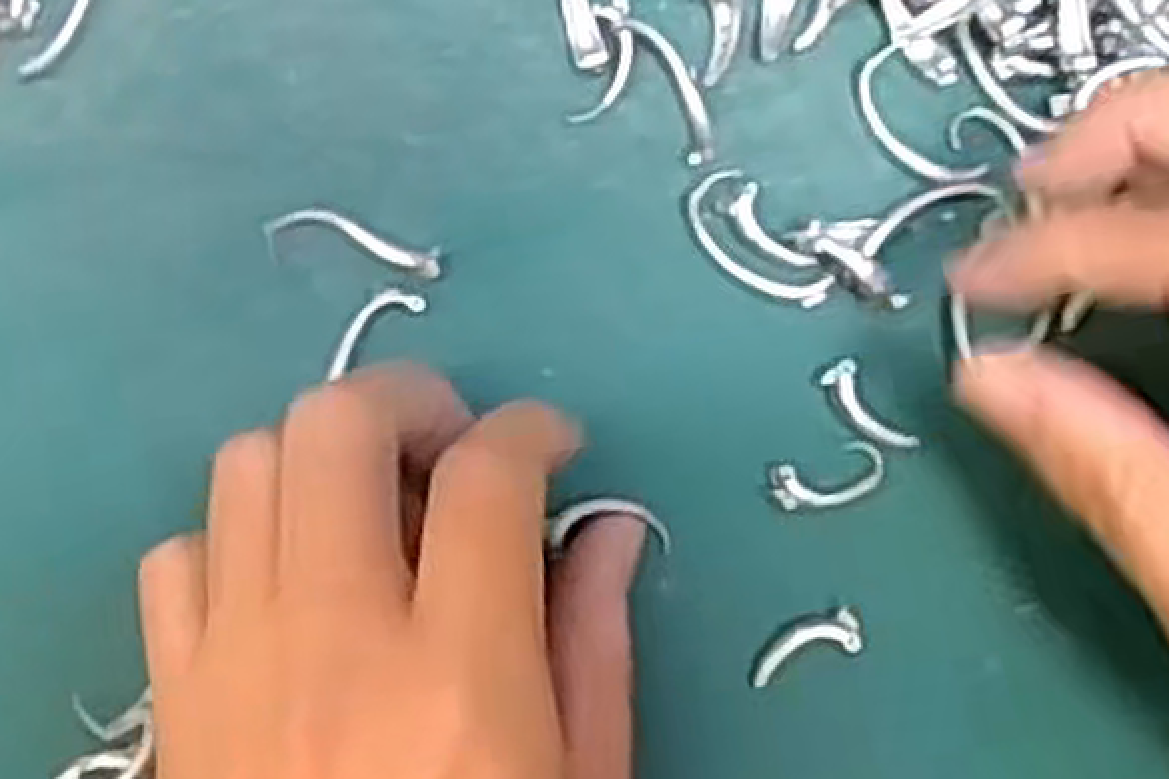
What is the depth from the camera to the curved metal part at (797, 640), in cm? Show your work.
Edges: (749, 675), (865, 634)
Physical size parallel to the image plane ≈ 2.1 cm
Size in pixels = √((865 - 749)² + (675 - 634)²) = 123 px
Focal length ≈ 1600 px
Distance from the camera = focal length × physical size / size in pixels = 1600 × 2.1 / 123 = 27.3 cm
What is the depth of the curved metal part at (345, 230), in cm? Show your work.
Edges: (263, 225), (442, 263)
Physical size parallel to the image plane ≈ 3.3 cm
Size in pixels = √((442 - 263)² + (263 - 225)²) = 183 px
Distance from the camera = focal length × physical size / size in pixels = 1600 × 3.3 / 183 = 28.9 cm
